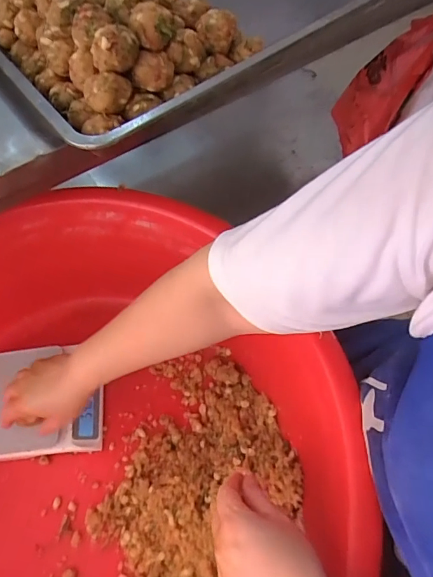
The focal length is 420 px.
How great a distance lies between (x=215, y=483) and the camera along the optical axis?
528 millimetres

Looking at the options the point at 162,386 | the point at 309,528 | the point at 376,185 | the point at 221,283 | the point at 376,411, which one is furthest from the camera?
the point at 162,386

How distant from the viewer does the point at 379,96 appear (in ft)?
3.083

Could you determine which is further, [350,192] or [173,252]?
[173,252]

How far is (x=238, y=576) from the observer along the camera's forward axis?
0.364 meters

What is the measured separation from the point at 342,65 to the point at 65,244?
1067mm

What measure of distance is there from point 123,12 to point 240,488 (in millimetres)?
499

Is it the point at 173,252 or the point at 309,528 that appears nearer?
the point at 309,528

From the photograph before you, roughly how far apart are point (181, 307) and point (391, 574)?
1.005ft

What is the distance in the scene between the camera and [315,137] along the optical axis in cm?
124.7

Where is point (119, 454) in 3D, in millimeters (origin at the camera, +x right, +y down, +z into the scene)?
(-136, 226, 592)

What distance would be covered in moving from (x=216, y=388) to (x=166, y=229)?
0.797 feet

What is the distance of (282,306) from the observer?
33.0cm

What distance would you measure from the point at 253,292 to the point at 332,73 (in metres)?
1.208

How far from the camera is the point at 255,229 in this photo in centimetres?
33.2

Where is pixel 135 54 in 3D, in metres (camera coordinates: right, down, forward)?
(-0.081, -0.235, 0.400)

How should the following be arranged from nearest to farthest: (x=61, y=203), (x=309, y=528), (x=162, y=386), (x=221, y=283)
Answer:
(x=221, y=283), (x=309, y=528), (x=61, y=203), (x=162, y=386)

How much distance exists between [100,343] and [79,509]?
257 mm

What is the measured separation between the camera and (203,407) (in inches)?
24.63

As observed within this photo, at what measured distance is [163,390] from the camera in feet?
2.082

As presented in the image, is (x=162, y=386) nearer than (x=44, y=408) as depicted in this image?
No

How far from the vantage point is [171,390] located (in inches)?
24.98

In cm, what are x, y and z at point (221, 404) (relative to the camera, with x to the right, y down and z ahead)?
(0.5, 16.3, 61.6)
